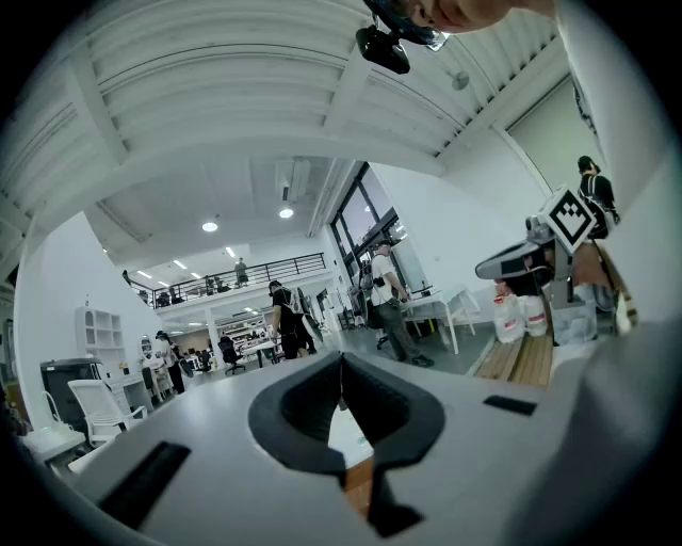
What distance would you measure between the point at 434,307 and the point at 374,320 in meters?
0.915

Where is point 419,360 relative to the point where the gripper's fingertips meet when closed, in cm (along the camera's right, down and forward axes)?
(96.4, 103.9, 163.2)

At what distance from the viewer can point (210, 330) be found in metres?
5.021

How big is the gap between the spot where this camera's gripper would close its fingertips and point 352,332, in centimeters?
599.1

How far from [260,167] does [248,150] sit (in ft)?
14.398

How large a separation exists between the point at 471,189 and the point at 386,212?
2395mm

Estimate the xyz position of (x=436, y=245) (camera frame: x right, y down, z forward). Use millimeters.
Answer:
(1798, -518, 2758)

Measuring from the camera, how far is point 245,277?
247.76 inches

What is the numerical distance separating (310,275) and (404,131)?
20.402ft

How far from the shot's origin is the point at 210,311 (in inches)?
205.33

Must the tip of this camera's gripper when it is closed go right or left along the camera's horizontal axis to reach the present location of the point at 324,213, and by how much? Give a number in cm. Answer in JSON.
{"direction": "left", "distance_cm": 70.1}

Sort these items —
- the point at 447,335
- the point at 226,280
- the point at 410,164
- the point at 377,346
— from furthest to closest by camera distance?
the point at 226,280 → the point at 377,346 → the point at 447,335 → the point at 410,164

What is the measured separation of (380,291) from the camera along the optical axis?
6.929 feet

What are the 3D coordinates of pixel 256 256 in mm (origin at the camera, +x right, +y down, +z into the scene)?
(-3864, -765, 6836)

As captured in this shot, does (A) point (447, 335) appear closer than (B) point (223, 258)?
Yes

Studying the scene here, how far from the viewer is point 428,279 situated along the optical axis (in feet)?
10.078

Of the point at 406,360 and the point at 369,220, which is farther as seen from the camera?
the point at 369,220

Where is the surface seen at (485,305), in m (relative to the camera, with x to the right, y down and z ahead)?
(2.287, 0.513, 2.023)

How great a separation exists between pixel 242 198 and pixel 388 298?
245.21 inches

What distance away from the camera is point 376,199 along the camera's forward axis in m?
4.370

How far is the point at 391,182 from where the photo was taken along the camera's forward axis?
3.285 metres

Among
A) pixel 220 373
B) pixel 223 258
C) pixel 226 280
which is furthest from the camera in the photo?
pixel 223 258

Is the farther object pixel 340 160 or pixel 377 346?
pixel 340 160

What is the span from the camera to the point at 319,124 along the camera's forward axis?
1.226 meters

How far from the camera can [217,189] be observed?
14.264 ft

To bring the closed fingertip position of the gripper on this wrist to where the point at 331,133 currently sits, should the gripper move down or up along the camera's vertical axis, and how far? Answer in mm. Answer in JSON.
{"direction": "up", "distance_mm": 1387}

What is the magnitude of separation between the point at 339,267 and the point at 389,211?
331.0 centimetres
